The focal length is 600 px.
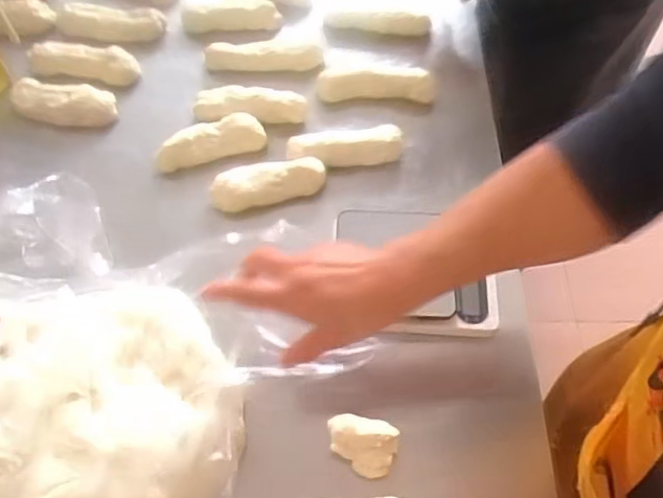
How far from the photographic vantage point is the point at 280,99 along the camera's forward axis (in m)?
0.749

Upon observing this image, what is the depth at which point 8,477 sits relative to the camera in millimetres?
462

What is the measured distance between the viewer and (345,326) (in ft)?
1.575

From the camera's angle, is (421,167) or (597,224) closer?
(597,224)

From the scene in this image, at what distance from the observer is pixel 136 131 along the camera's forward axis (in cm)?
78.3

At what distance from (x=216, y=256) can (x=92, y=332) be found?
5.35 inches

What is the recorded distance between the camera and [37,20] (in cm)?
84.5

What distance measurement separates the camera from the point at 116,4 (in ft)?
2.967

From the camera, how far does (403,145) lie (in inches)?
28.59

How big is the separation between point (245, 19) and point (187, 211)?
29.1 centimetres

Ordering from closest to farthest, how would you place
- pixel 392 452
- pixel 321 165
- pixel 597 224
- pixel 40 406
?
1. pixel 597 224
2. pixel 40 406
3. pixel 392 452
4. pixel 321 165

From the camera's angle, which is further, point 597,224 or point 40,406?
point 40,406

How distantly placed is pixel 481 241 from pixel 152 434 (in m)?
0.310

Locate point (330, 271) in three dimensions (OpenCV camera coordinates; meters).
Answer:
(0.000, 0.018, 0.482)

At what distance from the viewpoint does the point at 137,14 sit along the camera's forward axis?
0.833 m

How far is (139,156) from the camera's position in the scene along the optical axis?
0.767 m

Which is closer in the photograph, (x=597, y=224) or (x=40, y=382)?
(x=597, y=224)

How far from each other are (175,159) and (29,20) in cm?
34.5

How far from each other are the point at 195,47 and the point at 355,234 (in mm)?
400

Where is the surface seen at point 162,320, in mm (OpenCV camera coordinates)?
(-163, 69, 581)

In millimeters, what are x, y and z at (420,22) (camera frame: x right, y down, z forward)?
(126, -319, 850)

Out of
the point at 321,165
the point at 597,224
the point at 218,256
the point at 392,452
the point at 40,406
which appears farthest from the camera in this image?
the point at 321,165

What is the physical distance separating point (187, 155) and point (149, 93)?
0.477 ft
